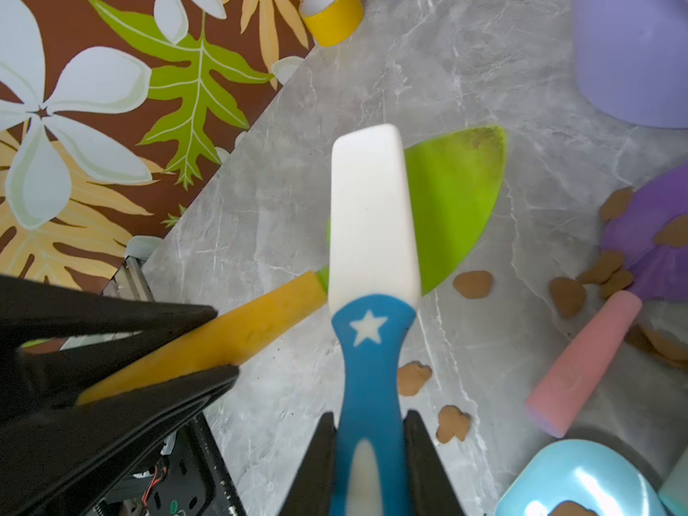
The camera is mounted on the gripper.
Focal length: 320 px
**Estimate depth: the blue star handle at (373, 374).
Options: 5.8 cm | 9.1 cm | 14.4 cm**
9.1 cm

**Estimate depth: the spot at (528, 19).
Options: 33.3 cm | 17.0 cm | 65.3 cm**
33.3 cm

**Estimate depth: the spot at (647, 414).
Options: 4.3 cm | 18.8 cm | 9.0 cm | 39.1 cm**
18.8 cm

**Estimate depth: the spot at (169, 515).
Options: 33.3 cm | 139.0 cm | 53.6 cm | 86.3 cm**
33.3 cm

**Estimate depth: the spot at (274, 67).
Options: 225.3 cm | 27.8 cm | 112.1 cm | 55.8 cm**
55.8 cm

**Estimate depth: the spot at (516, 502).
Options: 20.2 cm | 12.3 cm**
20.2 cm

